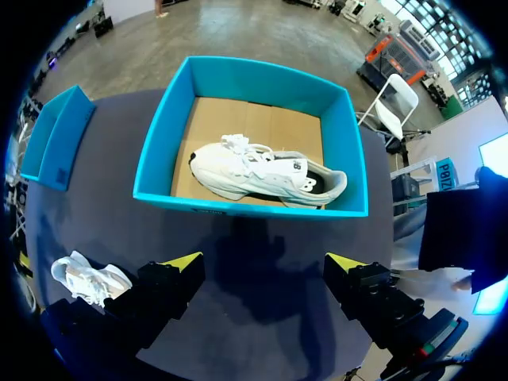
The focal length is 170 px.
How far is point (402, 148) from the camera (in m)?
1.659
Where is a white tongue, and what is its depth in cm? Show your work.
Location: (294, 168)
Edge pixels: (267, 173), (306, 173)
Size in pixels = 306 - 267 = 39 px
Physical size ≈ 6.2 cm
Depth = focal length * physical size / size in pixels = 170 * 6.2 / 39 = 27.0 cm
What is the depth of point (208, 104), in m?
0.362
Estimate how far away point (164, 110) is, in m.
0.216
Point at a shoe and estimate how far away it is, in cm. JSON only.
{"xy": [235, 168], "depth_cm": 27.1}
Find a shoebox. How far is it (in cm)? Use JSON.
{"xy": [286, 109], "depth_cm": 41.2}
